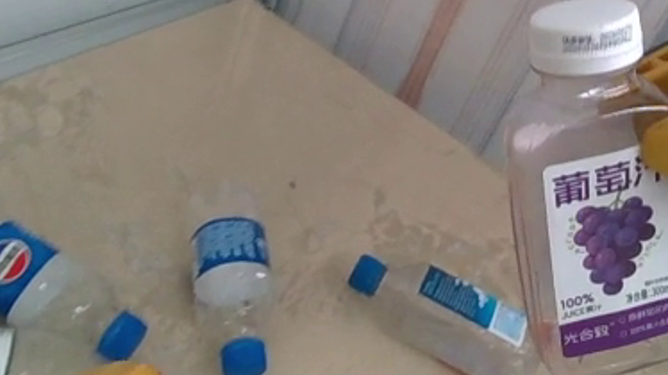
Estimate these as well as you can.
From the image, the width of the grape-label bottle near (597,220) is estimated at 57 millimeters.
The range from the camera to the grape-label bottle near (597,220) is 265 millimeters.
